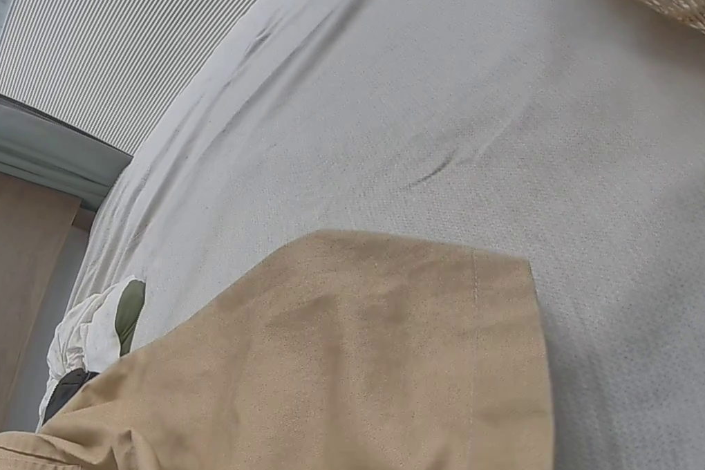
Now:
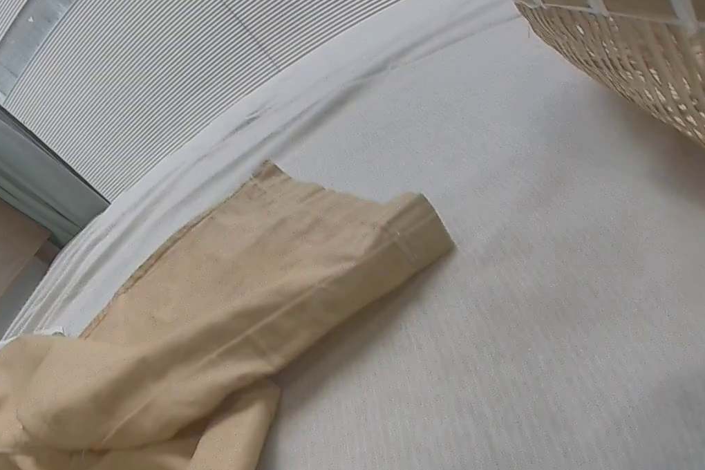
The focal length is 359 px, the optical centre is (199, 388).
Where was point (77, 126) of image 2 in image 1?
[78, 89]
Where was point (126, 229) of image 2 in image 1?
[169, 171]
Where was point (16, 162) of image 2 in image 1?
[30, 140]
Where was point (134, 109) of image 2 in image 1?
[131, 57]
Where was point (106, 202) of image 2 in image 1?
[128, 155]
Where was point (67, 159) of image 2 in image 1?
[78, 124]
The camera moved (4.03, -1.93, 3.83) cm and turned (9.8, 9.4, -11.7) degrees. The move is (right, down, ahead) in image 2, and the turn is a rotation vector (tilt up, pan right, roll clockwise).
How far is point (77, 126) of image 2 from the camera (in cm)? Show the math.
Match in image 1: (78, 89)
Lens distortion: too large to triangulate
Estimated depth ≈ 103.2 cm
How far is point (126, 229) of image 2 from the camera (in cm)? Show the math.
Match in image 1: (169, 171)
Lens distortion: too large to triangulate
Estimated depth ≈ 54.8 cm
